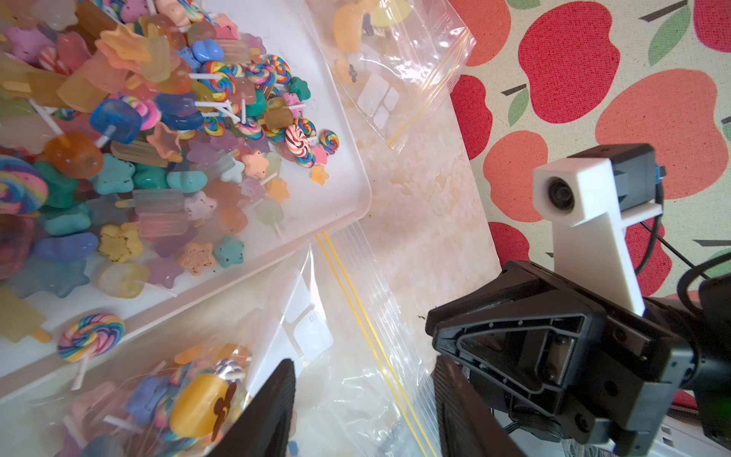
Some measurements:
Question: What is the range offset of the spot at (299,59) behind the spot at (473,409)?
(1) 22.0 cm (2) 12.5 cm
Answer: 1

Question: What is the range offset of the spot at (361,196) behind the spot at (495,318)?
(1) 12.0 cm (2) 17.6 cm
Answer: 2

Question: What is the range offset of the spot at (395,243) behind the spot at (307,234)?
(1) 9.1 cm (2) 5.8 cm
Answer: 1

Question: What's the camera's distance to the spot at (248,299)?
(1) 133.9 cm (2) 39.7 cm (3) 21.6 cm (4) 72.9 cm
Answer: 3

